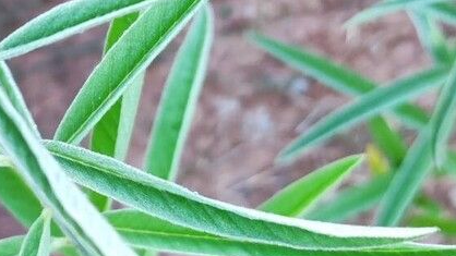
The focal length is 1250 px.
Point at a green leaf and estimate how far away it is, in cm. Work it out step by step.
Position in the image: (208, 208)
Edge pixels: (51, 149), (421, 234)
Size in the image = √((421 - 51)² + (234 - 149)²) = 380 px
Physical size ≈ 5.9 cm
Depth = focal length · physical size / size in the image = 1250 · 5.9 / 380 = 19.4 cm
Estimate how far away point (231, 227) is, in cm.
19.5
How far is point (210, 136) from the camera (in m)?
0.364
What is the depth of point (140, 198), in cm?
19.9
